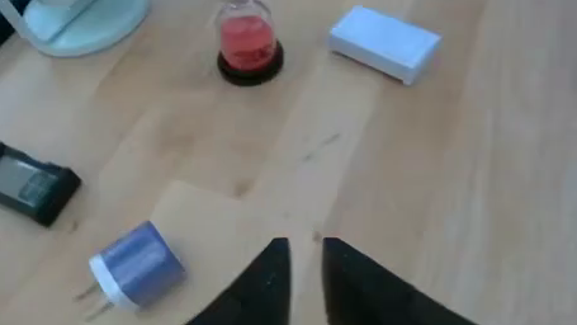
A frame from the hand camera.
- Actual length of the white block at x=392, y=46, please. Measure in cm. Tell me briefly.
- Estimated 6.3 centimeters.
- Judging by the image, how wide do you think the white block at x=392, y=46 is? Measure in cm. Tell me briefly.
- Probably around 3.5 centimeters.
